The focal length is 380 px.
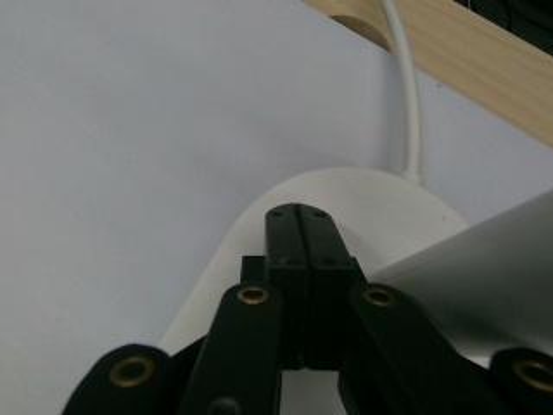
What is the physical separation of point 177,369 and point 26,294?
3.90 inches

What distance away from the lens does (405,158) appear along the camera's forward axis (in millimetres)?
167

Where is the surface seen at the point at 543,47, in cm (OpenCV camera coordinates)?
(98.7, -59.3, 144.1)

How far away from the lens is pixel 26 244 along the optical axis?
5.28 inches

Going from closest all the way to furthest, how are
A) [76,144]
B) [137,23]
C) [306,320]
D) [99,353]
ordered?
1. [306,320]
2. [99,353]
3. [76,144]
4. [137,23]

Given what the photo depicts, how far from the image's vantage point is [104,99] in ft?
0.532

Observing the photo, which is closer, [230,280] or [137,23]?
[230,280]

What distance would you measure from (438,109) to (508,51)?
94 mm

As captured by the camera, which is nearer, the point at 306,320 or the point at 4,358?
the point at 306,320

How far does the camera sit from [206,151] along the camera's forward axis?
0.163 metres

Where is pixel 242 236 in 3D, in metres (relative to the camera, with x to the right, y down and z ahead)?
(-0.011, 0.009, 0.117)

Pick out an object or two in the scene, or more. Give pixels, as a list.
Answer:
- white cord (406, 95)

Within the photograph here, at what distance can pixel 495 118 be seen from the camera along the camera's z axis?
19.7cm

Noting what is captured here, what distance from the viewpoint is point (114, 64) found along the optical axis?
170mm

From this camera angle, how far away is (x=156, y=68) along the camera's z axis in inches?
6.82

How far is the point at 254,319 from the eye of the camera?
2.50 inches

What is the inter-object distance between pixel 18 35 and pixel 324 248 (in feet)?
0.582

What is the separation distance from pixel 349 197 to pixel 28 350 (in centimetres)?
12.2
